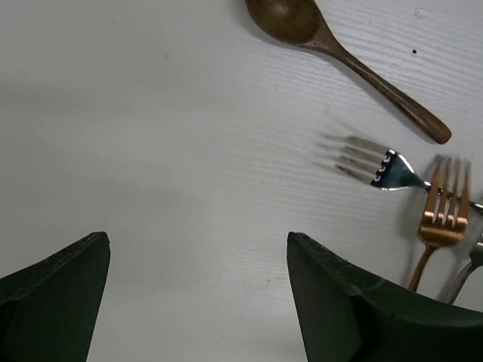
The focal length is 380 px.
Input: If a crop mistakenly cut the copper fork at (442, 227) out of the photo, which half was removed, right or left? Format: JSON
Output: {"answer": "right"}
Input: A scan reads the image's pixels row by row starting from the top. Which does it reach first, the silver fork at (373, 163) or the copper fork at (442, 227)? Format: JSON
Output: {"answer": "the silver fork"}
